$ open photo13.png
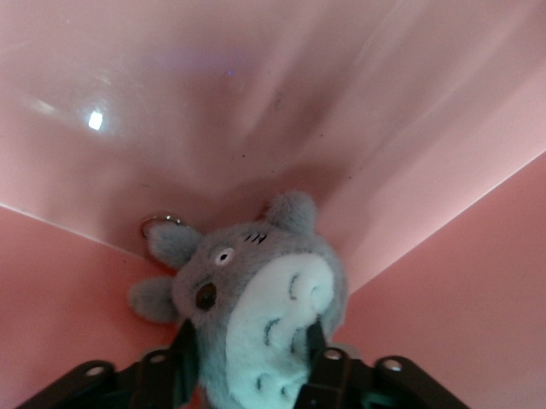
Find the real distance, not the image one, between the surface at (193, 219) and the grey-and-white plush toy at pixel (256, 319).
6.6 centimeters
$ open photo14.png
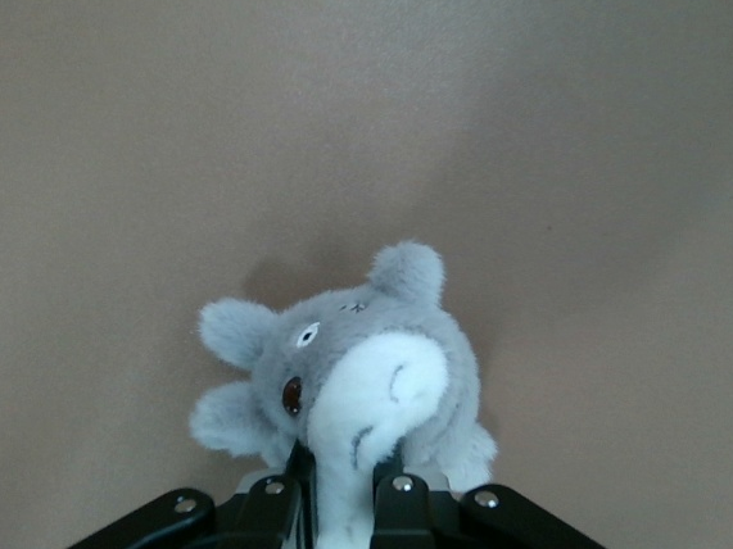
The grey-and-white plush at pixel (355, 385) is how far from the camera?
12.4 centimeters
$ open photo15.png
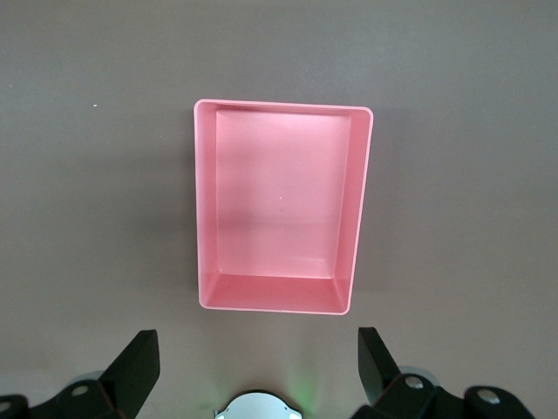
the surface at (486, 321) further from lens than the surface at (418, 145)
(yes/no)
Yes
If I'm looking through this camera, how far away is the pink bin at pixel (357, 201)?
51.1 centimeters
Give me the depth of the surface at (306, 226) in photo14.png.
19.6 centimeters
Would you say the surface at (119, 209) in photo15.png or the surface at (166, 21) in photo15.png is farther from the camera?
The surface at (119, 209) in photo15.png
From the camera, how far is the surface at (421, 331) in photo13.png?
18.7 centimeters
